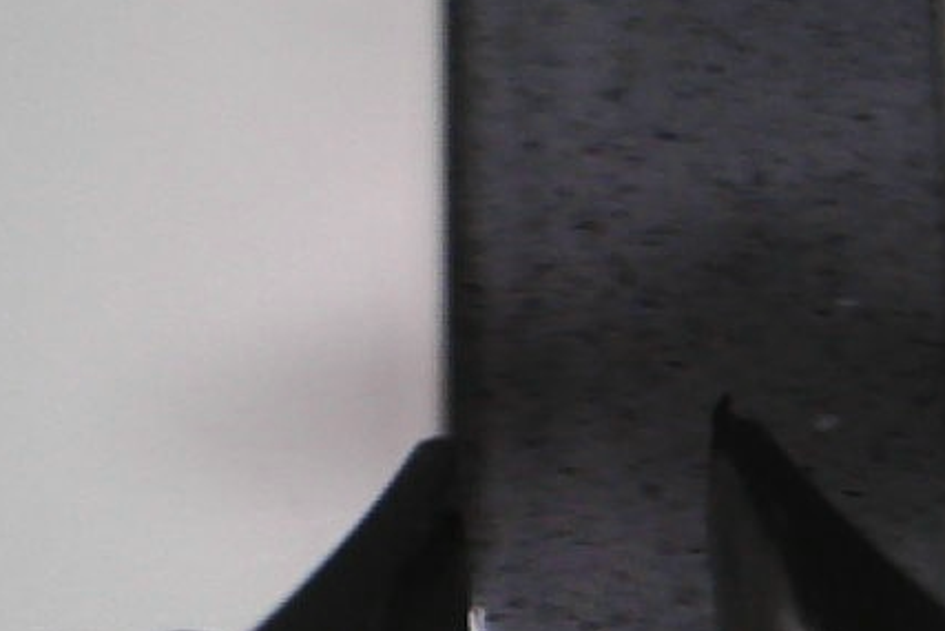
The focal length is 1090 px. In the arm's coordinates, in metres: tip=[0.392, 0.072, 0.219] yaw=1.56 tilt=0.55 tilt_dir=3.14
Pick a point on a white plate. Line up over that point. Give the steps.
White plate: at (156, 58)
Where the gripper would land: (596, 467)
Offset right in the picture ≈ -0.088 m
Offset up in the picture ≈ 0.084 m
Picture right, in the arm's axes = (cos(yaw), sin(yaw)) = (cos(1.56), sin(1.56)) = (0.011, 1.000)
Picture up, in the arm's axes = (-sin(yaw), cos(yaw)) = (-1.000, 0.011)
Move = offset right × picture right + offset up × picture up = -0.088 × (0.011, 1.000) + 0.084 × (-1.000, 0.011) = (-0.085, -0.087) m
New position = tip + move = (0.392, 0.072) + (-0.085, -0.087) = (0.307, -0.015) m
Length of the move = √((-0.085)² + (-0.087)²) = 0.122 m
Lined up already (within 0.02 m)? 0.122 ≥ 0.02, so no
